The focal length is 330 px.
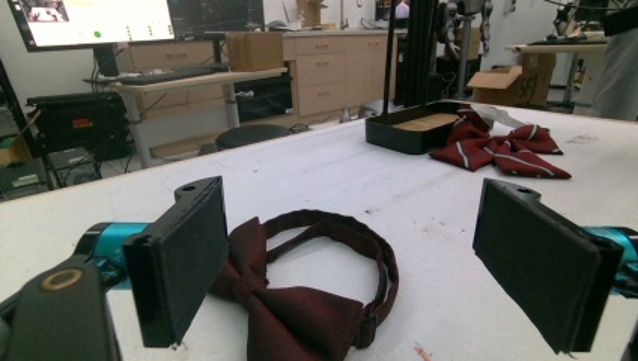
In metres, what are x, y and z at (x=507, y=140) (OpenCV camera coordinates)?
(0.227, -0.048, 0.392)

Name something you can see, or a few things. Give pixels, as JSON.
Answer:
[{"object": "dark maroon bow tie", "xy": [301, 300]}]

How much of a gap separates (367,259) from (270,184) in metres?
0.153

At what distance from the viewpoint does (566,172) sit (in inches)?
12.64

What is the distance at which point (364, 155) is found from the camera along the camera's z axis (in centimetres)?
40.6

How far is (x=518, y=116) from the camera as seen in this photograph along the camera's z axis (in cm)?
55.8

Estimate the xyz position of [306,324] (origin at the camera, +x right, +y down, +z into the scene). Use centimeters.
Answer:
(-0.6, 6.3, 14.3)

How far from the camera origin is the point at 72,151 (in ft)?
5.029

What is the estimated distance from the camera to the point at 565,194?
0.289 meters

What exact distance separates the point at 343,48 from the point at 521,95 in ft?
5.142

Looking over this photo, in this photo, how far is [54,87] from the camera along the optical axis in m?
2.353

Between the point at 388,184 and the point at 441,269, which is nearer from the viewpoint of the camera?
the point at 441,269

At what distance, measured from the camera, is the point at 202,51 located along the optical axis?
236.2 cm

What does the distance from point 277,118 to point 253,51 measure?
1379 millimetres

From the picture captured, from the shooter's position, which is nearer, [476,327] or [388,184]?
[476,327]

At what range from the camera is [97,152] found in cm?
230.4

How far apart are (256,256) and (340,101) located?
314.5cm

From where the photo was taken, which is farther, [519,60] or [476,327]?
[519,60]
